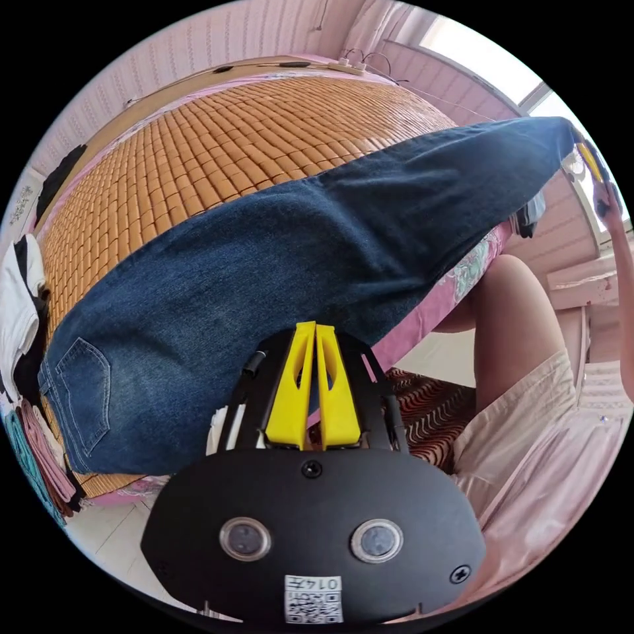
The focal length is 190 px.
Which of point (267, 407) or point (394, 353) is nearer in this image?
point (267, 407)

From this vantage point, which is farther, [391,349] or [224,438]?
[391,349]

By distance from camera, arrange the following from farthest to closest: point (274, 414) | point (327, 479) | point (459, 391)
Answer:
1. point (459, 391)
2. point (274, 414)
3. point (327, 479)

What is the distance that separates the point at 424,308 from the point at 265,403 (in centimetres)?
24.9

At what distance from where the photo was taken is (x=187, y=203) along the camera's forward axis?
0.201 metres

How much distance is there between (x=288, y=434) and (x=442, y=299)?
298 millimetres

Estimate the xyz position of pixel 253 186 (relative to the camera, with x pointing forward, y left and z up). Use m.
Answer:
(0.220, 0.096, 0.201)

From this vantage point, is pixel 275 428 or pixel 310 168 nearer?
pixel 275 428

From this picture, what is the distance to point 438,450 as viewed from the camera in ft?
0.771

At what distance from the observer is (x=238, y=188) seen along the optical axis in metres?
0.215

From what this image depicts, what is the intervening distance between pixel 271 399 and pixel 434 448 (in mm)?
330

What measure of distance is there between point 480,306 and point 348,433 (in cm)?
45.6

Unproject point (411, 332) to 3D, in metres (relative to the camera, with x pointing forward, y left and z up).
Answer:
(0.245, -0.131, -0.012)

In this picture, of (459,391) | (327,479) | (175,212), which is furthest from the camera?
(459,391)

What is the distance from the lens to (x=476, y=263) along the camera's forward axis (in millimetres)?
283

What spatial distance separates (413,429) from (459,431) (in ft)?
0.301

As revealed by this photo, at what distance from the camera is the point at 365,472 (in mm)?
44

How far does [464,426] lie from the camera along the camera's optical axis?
245 millimetres

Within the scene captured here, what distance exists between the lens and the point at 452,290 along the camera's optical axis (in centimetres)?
26.8

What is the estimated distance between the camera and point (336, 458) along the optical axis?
4.8 cm

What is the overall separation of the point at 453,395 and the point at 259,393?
1.455ft

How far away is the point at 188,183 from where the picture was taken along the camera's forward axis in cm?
20.8

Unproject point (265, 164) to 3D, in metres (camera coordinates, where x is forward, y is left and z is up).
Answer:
(0.226, 0.086, 0.254)
